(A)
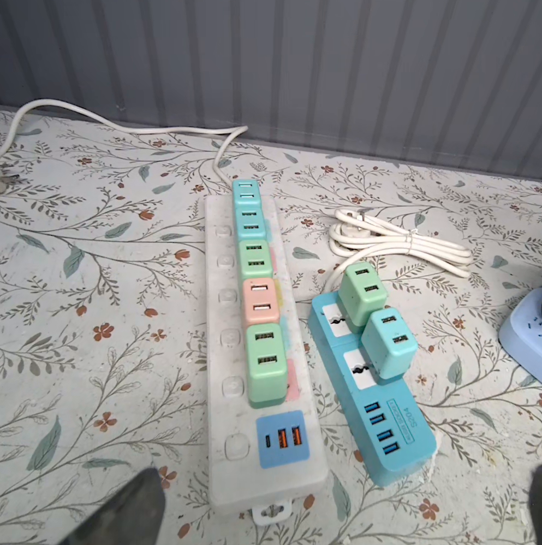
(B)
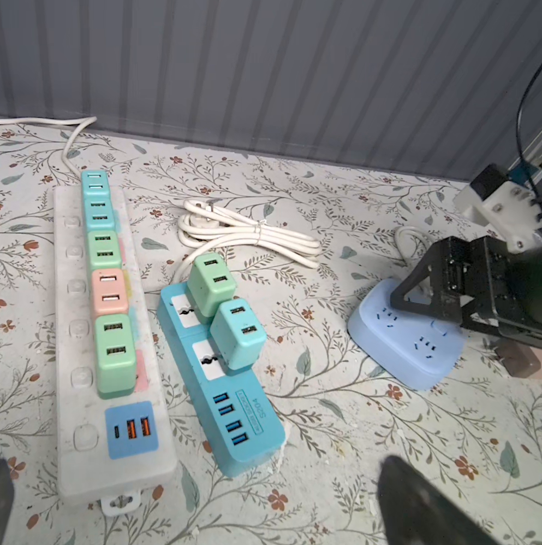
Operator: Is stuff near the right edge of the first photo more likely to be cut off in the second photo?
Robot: no
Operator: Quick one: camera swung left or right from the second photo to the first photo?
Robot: left
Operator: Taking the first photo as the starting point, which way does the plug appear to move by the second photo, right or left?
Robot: left
